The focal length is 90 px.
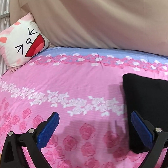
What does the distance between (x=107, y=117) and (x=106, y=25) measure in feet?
1.333

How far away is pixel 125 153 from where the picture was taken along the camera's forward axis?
0.408 feet

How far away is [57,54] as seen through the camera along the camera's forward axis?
0.528 m

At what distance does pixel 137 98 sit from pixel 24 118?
0.319m

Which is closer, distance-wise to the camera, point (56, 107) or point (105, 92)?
point (56, 107)

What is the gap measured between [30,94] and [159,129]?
0.355m

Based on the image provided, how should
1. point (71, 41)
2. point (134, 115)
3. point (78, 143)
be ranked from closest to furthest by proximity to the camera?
point (134, 115), point (78, 143), point (71, 41)

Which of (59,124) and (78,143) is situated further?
(59,124)

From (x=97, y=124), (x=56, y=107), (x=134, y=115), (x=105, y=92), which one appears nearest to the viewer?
(x=134, y=115)

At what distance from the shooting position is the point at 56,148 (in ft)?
0.492

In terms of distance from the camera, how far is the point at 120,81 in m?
0.294

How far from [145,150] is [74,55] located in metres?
0.509

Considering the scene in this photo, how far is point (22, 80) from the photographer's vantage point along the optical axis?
14.14 inches

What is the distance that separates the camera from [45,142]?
0.229 ft

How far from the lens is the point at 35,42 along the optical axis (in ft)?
1.617

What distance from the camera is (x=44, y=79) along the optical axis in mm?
339

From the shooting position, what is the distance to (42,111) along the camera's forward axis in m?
0.226

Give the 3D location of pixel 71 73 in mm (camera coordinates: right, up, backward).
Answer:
(-50, 40, -350)

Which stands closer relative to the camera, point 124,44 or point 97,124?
point 97,124

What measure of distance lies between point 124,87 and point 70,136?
7.85 inches

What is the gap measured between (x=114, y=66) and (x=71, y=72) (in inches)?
7.51

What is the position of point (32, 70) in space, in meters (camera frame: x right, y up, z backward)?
(-0.276, 0.073, -0.413)

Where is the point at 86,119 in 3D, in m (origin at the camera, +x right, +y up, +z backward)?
(0.005, -0.087, -0.202)
